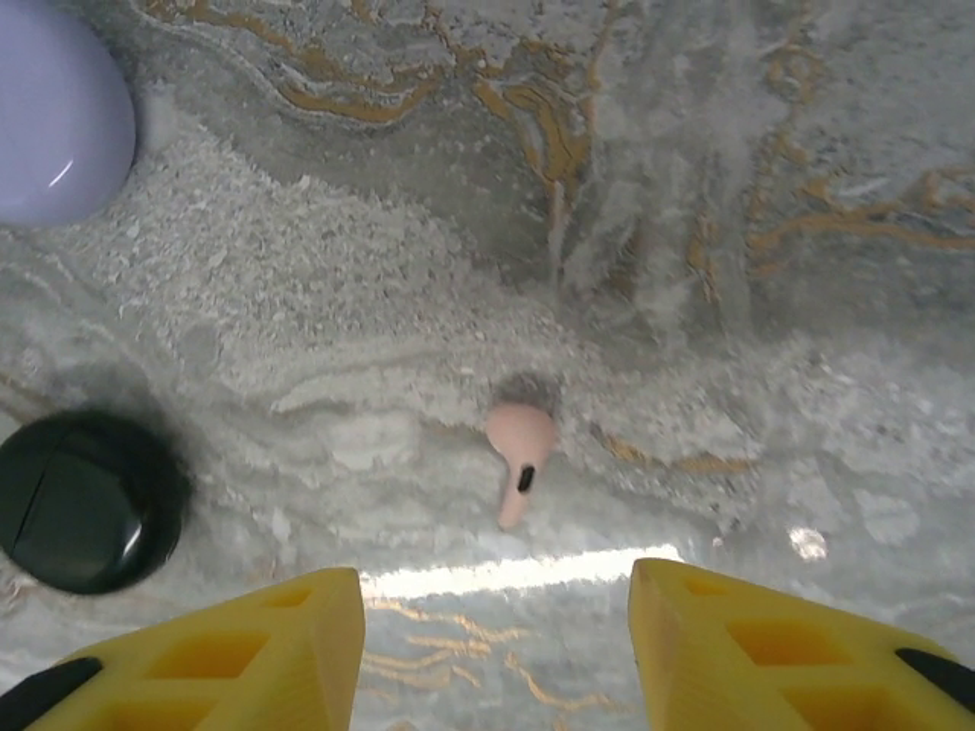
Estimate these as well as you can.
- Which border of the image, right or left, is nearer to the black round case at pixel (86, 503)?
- Left.
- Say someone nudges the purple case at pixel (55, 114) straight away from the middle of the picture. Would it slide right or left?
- Left.
